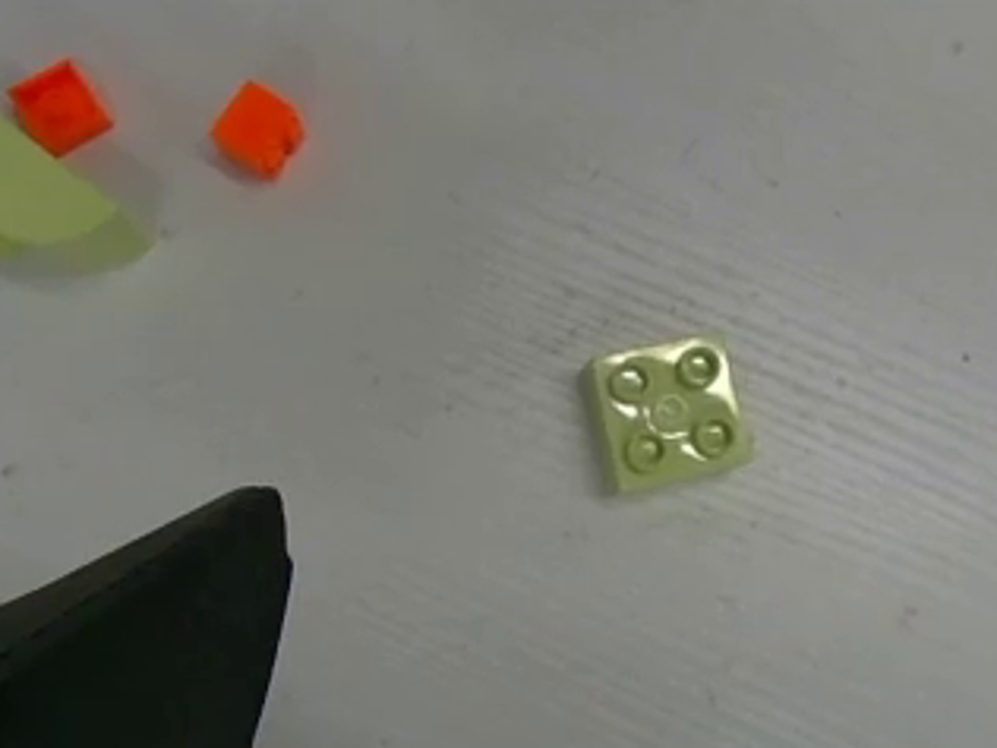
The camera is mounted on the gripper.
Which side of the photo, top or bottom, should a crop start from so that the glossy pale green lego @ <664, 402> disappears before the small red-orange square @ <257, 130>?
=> bottom
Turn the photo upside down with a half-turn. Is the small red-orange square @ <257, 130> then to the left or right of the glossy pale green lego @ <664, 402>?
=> right
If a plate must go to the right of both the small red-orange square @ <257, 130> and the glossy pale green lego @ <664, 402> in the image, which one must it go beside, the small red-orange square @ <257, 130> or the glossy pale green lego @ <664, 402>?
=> the glossy pale green lego
